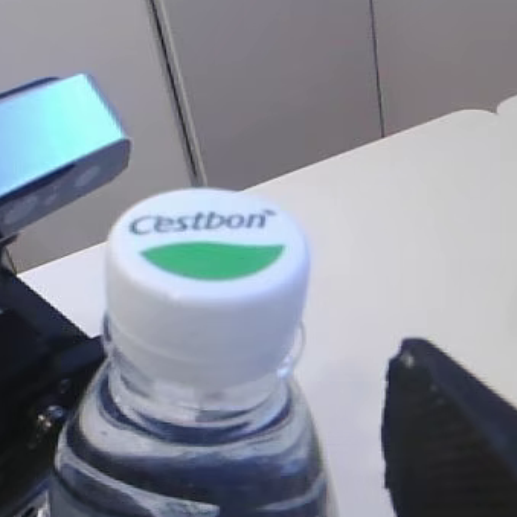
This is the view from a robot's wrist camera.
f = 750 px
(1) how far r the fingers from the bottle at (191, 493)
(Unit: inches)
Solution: 0.9
